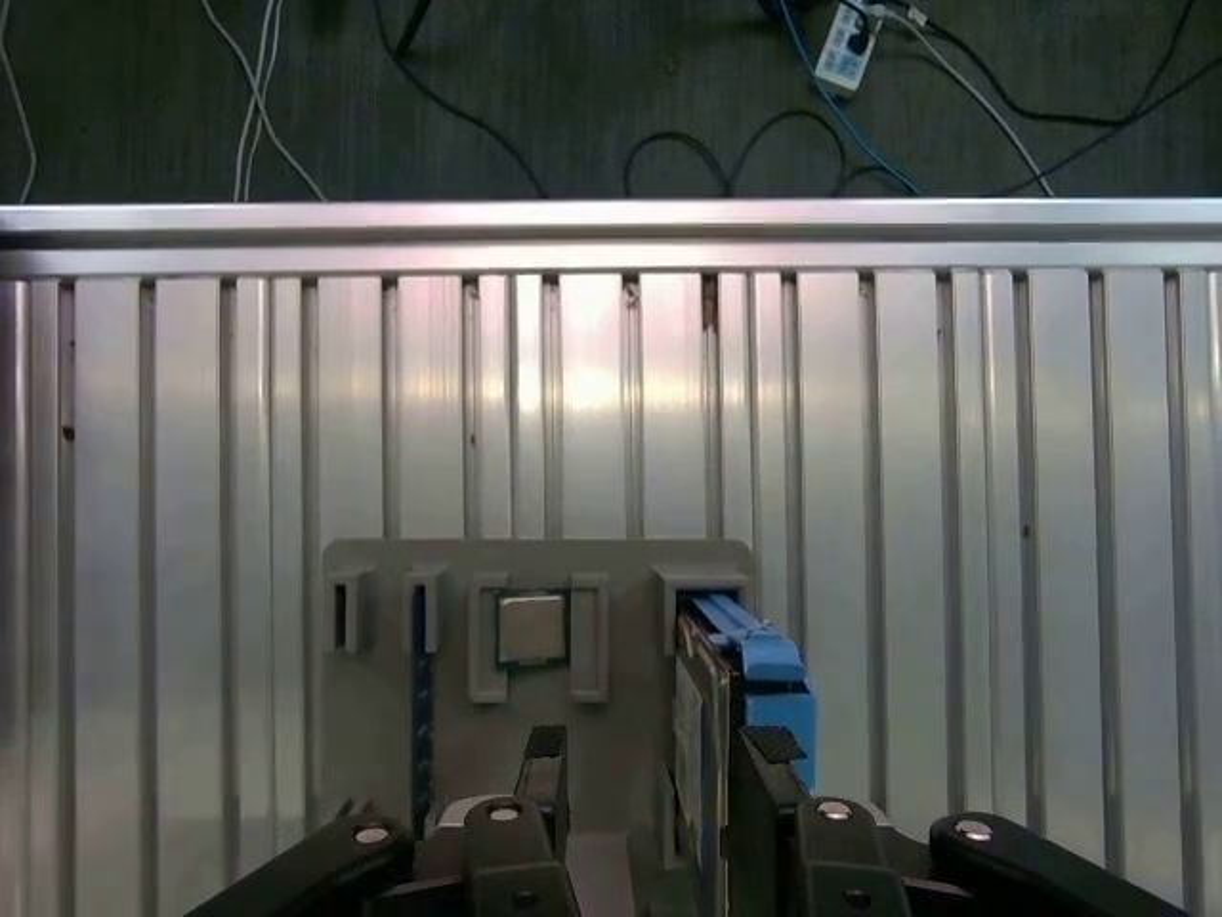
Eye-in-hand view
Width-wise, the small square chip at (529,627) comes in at 1.3 in.
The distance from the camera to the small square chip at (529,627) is 14.0 in.
